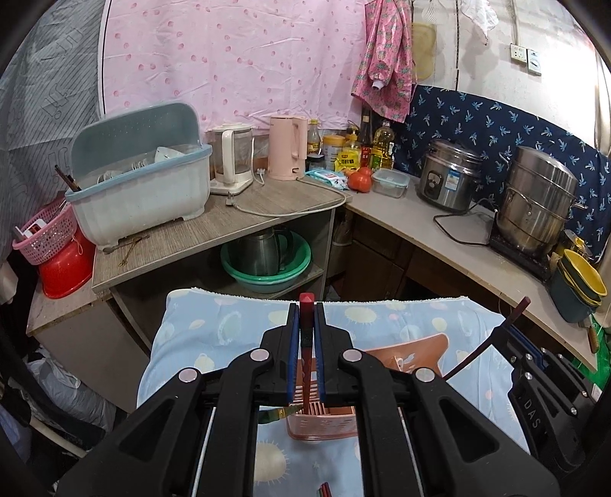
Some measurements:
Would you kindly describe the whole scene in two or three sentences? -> This is a busy home kitchen with counters holding bottles, cookware, a pink kettle and a large plastic dish container. Patterned pink and navy fabrics cover parts of the walls, and a table with a light blue cloth stands in front. Black gripper arms reach in from the bottom and right, each with a dark reddish stick.
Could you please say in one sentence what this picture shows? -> A black gripper holds a dark red stick over a table with a light blue patterned cloth in a cluttered kitchen.
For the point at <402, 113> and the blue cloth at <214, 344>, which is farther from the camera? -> point at <402, 113>
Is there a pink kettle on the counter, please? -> Yes, there is a pink kettle on the counter.
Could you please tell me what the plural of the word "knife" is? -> The plural is "knives".
